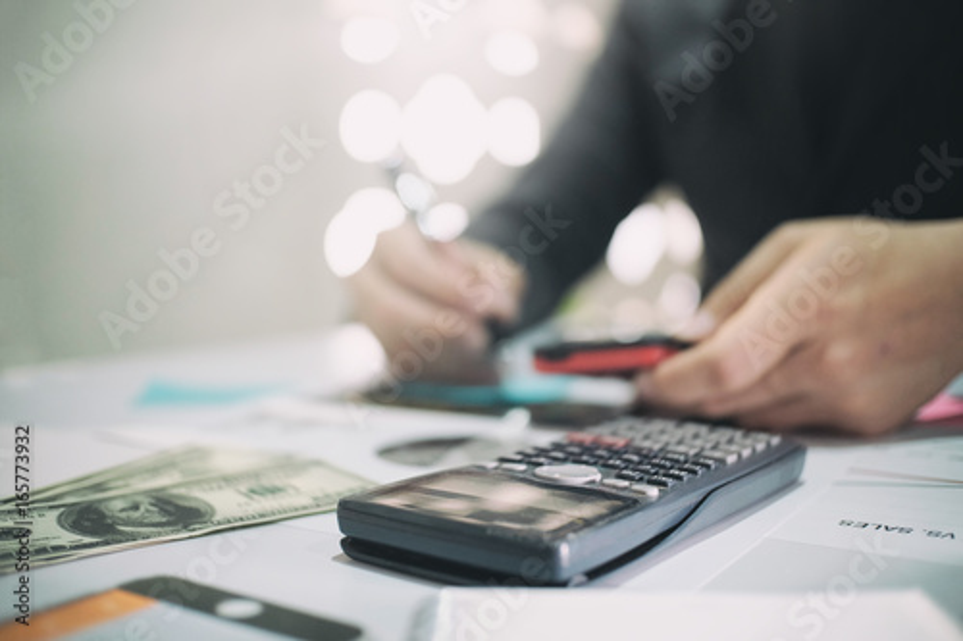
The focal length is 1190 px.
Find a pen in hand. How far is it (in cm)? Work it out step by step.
Position in the image: (420, 210)
Edge pixels: (391, 156), (499, 339)
Span in the image = sqrt((499 - 391)^2 + (339 - 156)^2) = 212 px
Actual span: about 11.9 cm
Depth = focal length * actual span / span in the image = 1190 * 11.9 / 212 = 66.8 cm
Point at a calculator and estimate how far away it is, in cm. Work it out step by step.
Position in the image: (569, 503)
Edge pixels: (341, 545), (804, 457)
Span in the image = sqrt((804 - 341)^2 + (545 - 457)^2) = 471 px
Actual span: about 15.0 cm
Depth = focal length * actual span / span in the image = 1190 * 15.0 / 471 = 37.9 cm
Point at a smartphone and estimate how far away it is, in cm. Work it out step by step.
Position in the image: (607, 355)
Edge pixels: (534, 362), (690, 345)
Span in the image = sqrt((690 - 534)^2 + (362 - 345)^2) = 157 px
Actual span: about 7.0 cm
Depth = focal length * actual span / span in the image = 1190 * 7.0 / 157 = 53.1 cm
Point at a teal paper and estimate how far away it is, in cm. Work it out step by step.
Position in the image: (199, 393)
Edge pixels: (137, 397), (280, 389)
Span in the image = sqrt((280 - 137)^2 + (397 - 389)^2) = 143 px
Actual span: about 7.4 cm
Depth = focal length * actual span / span in the image = 1190 * 7.4 / 143 = 61.6 cm
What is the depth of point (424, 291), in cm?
64.8
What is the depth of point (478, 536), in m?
0.358
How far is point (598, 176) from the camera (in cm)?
89.0
